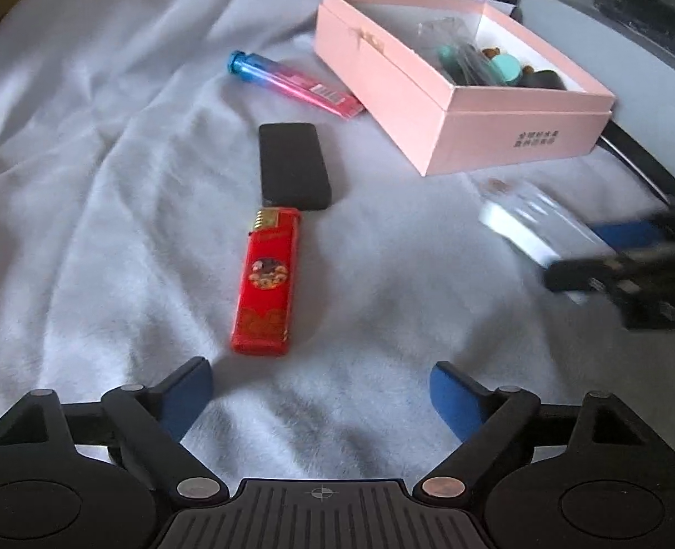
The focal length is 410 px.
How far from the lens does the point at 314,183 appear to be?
24.0 cm

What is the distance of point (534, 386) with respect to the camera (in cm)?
17.0

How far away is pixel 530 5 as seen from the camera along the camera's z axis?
0.36 m

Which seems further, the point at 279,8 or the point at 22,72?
the point at 279,8

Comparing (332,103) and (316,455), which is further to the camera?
(332,103)

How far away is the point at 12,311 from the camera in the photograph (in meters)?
0.16

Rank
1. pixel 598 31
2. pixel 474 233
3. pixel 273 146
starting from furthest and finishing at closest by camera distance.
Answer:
1. pixel 598 31
2. pixel 273 146
3. pixel 474 233

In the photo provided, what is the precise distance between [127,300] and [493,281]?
7.20 inches

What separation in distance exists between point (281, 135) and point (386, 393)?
7.27 inches

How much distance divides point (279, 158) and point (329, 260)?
0.278 feet

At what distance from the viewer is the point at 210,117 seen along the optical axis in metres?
0.27

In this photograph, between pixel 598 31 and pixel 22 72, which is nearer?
pixel 22 72

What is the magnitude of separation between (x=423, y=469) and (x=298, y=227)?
13.3cm

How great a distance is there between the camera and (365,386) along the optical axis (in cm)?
16.4

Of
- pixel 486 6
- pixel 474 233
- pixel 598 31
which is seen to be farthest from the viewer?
pixel 486 6

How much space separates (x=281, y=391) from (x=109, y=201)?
15.0 cm

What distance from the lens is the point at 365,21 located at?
0.27 metres

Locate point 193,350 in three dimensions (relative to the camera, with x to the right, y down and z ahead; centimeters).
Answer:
(-5.9, 3.2, 16.3)

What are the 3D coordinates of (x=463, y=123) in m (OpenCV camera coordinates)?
(0.078, -0.092, 0.235)

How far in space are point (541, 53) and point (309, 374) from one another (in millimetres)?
377

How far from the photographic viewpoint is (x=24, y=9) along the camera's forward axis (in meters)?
0.22

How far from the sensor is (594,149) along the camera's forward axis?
329 mm

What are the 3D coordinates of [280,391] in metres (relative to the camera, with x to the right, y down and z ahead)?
(-0.022, 0.046, 0.158)
